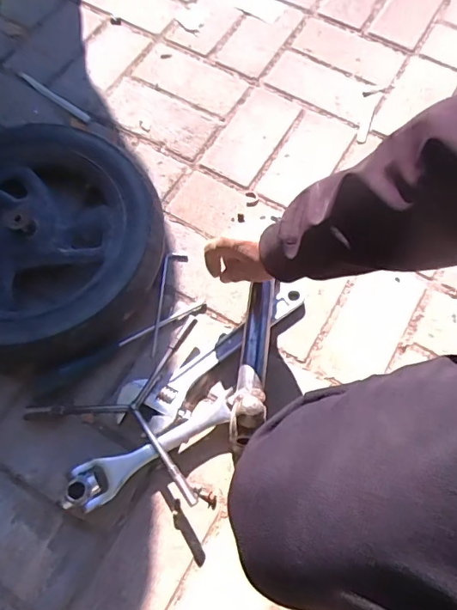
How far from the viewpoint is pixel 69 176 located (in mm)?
707

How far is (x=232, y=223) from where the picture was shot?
0.722 metres

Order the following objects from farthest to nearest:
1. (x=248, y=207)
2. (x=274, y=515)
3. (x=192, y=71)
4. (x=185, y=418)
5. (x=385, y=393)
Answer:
1. (x=192, y=71)
2. (x=248, y=207)
3. (x=185, y=418)
4. (x=385, y=393)
5. (x=274, y=515)

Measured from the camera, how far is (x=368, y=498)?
29.5 cm

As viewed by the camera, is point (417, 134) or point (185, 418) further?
point (185, 418)

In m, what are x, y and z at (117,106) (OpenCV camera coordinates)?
(-0.184, -0.330, 0.804)

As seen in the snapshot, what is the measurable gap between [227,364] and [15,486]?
29.6 cm

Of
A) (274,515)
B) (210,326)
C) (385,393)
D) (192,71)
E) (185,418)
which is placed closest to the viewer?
(274,515)

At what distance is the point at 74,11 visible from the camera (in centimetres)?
89.1

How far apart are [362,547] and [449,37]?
922mm

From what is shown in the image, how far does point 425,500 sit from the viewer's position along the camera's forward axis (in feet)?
0.944

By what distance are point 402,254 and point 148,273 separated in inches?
13.19

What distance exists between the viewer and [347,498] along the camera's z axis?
0.974ft

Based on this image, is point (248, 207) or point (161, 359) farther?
point (248, 207)

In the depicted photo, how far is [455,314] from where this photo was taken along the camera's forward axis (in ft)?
2.226

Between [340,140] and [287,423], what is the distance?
1.859ft

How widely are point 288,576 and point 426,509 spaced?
0.306 feet

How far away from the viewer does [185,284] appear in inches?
26.95

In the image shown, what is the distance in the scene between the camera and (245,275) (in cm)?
56.5

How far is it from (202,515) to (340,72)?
73.9 centimetres

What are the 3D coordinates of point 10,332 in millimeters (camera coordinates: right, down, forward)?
(-263, 34, 586)

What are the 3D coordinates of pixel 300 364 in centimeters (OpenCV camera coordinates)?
(9.6, 8.0, 64.7)

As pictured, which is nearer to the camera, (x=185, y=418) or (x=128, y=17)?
(x=185, y=418)
